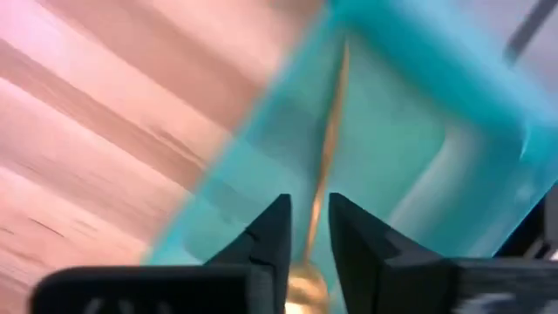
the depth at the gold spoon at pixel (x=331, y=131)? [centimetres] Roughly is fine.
18
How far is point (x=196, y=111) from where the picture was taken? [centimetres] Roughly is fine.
17
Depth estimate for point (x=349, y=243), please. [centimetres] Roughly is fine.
8
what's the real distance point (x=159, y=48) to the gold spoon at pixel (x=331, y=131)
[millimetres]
114
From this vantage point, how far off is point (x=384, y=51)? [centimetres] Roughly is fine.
18
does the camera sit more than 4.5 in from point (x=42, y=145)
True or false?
true
